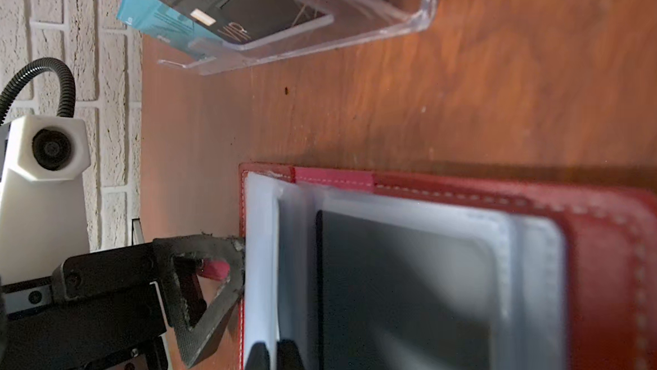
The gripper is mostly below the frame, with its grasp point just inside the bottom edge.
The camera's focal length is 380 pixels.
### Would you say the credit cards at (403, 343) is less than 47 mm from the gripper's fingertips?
yep

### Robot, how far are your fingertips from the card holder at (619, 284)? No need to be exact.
From the fingertips, the distance to the card holder at (619, 284) comes to 7 cm.

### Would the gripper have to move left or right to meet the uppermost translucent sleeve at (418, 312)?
In this image, the uppermost translucent sleeve at (418, 312) sits on the gripper's right.

